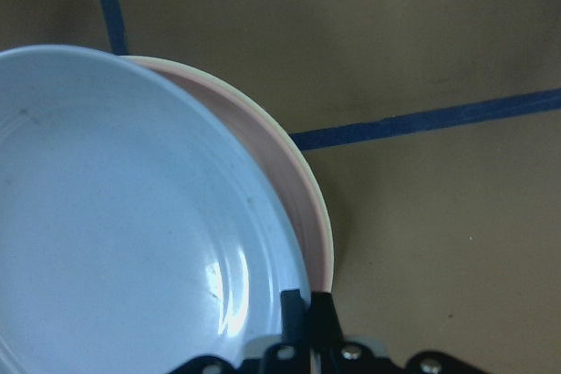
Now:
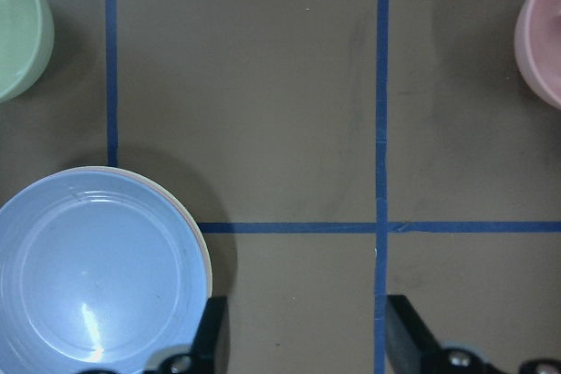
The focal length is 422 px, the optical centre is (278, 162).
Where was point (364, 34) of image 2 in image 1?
out of view
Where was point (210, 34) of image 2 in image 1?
out of view
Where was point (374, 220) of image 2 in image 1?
out of view
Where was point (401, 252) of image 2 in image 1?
out of view
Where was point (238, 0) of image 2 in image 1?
out of view
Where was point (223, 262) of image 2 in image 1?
[336, 195]
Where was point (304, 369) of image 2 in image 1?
[499, 350]
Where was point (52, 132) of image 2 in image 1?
[16, 28]
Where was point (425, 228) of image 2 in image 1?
out of view
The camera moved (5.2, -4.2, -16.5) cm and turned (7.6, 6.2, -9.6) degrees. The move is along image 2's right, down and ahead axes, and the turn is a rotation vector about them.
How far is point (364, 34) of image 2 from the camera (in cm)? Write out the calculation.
Match in image 1: out of view, so can't triangulate
Depth by eye ≈ 37.5 cm
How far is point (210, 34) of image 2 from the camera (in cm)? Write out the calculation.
Match in image 1: out of view, so can't triangulate
Depth by eye ≈ 38.0 cm
